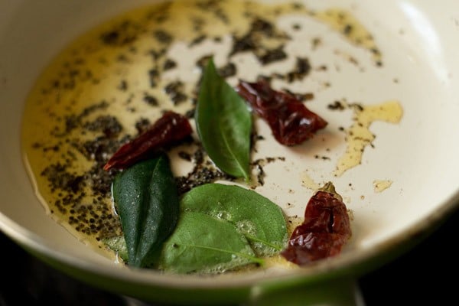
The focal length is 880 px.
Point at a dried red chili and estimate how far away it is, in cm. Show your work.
Pixel: (281, 112)
Endpoints: (239, 83), (313, 135)
Size in the image = sqrt((313 - 239)^2 + (135 - 83)^2) = 90 px
Physical size: about 2.7 cm
Distance = focal length * physical size / size in the image = 880 * 2.7 / 90 = 26.4 cm
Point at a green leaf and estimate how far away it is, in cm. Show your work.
Pixel: (223, 125)
Endpoints: (208, 62), (239, 177)
Size in the image = sqrt((239 - 208)^2 + (177 - 62)^2) = 119 px
Physical size: about 3.5 cm
Distance = focal length * physical size / size in the image = 880 * 3.5 / 119 = 25.9 cm
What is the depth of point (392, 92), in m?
0.273
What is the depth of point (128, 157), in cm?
24.9
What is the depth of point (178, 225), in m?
0.233
